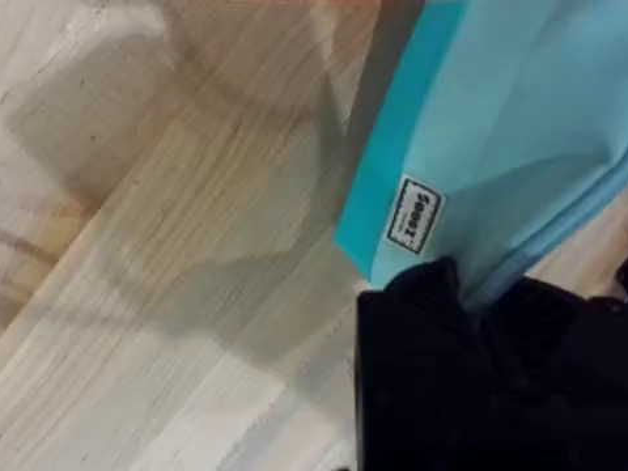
- Depth check: is the spot at column 66, row 261 in front of the spot at column 558, row 153 from the camera's point of view? (Y/N)
- N
- Estimate how far from the lens the spot at column 508, row 191 is. Answer in a sentence.
- From where the picture was taken, the spot at column 508, row 191 is about 16.7 centimetres away.
- distance from camera to the spot at column 569, row 179? Answer in a sentence.
- The spot at column 569, row 179 lies at roughly 15.5 centimetres from the camera.
- What is the distance between the camera and the spot at column 181, row 387? Answer in a sentence.
- The spot at column 181, row 387 sits 25.5 centimetres from the camera.
- distance from camera to the spot at column 364, row 66? Answer in a sentence.
- From the lens, the spot at column 364, row 66 is about 22.2 centimetres away.
